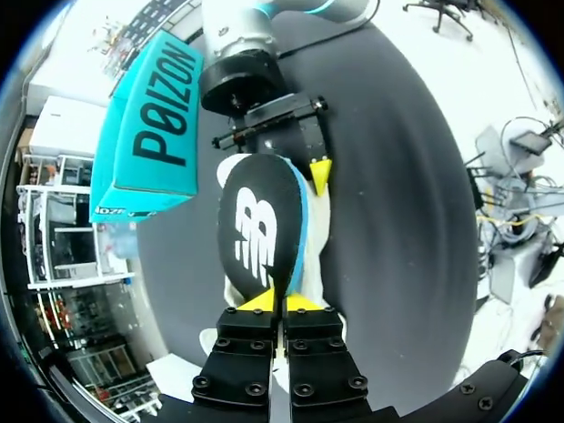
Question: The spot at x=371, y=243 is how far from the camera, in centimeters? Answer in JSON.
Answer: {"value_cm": 19.7}

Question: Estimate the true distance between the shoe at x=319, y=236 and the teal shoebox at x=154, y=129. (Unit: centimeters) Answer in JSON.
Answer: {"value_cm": 29.4}

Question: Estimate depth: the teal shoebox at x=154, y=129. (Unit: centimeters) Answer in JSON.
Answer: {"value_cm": 23.8}

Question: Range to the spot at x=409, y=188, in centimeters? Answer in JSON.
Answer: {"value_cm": 18.0}

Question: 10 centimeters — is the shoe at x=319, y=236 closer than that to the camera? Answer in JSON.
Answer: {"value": false}

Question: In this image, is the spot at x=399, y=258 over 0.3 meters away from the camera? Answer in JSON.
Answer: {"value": false}

